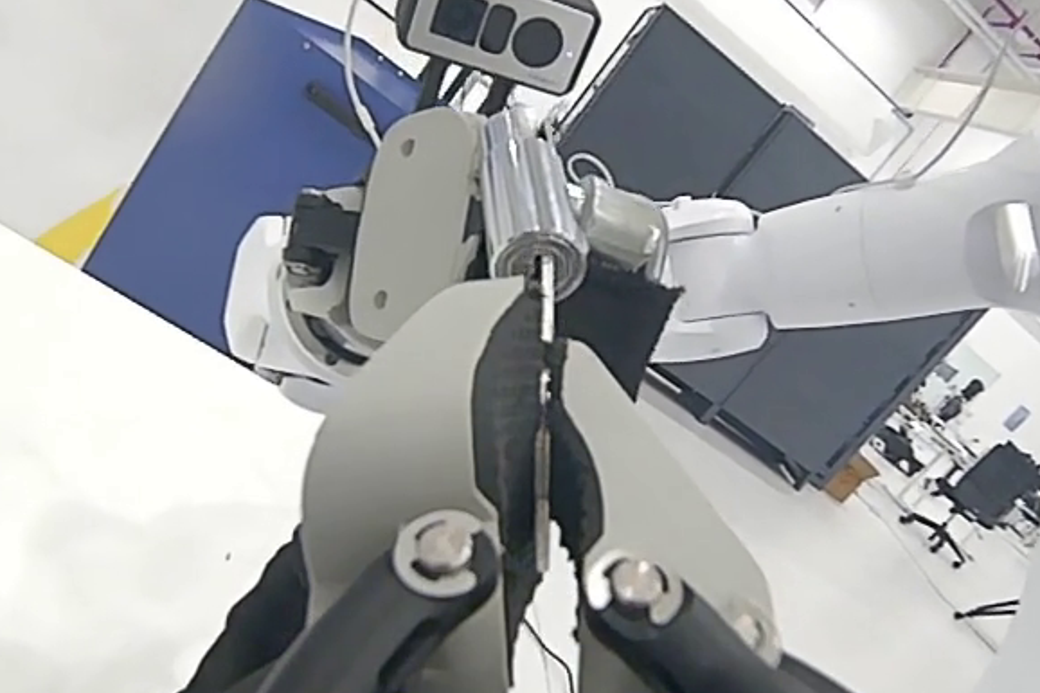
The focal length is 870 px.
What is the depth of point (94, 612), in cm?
43.6
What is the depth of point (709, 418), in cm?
435.0
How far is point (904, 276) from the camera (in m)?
0.53
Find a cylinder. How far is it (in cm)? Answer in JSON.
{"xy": [528, 193], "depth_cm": 17.6}
